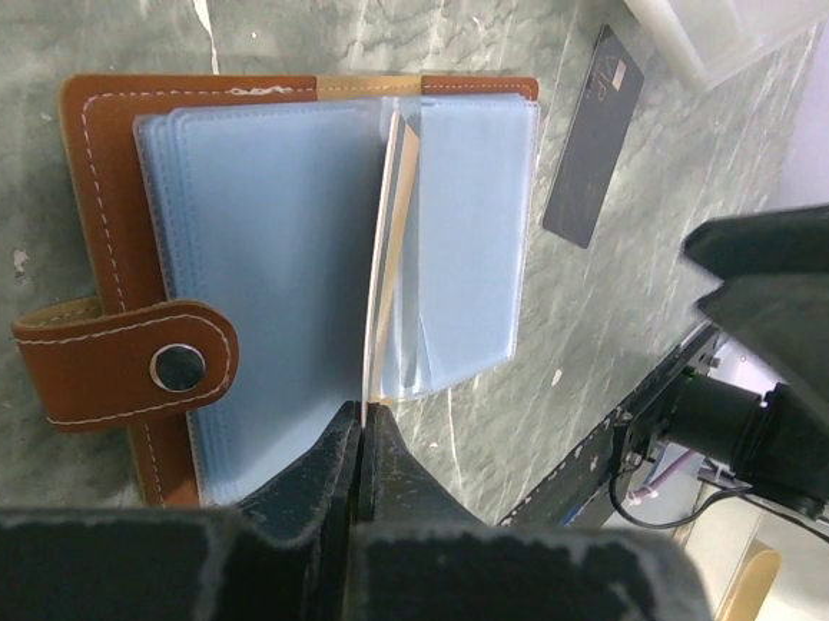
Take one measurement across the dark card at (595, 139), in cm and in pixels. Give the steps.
True span ≈ 8.7 cm
Endpoints: (565, 240), (624, 47)
Span in the image = √((624 - 565)² + (240 - 47)²) = 202 px
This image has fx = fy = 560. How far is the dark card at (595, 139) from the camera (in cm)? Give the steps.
Depth = focal length · true span / span in the image = 560 · 8.7 / 202 = 24.1 cm
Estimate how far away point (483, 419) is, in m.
0.261
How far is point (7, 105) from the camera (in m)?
0.097
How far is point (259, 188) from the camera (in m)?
0.114
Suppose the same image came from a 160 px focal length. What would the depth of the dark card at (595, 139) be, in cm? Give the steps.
Depth = focal length · true span / span in the image = 160 · 8.7 / 202 = 6.9 cm
